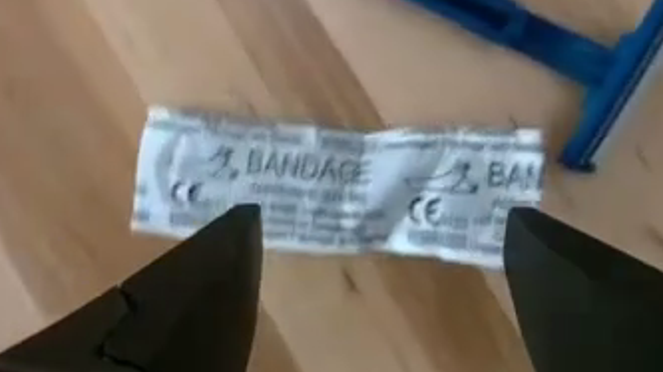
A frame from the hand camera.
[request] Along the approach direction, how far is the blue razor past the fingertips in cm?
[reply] 4.3
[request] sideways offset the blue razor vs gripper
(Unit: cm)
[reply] right 1.5
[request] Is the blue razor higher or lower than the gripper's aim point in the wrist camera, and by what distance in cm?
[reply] up 3.5
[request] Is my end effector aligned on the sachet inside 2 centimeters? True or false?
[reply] True.
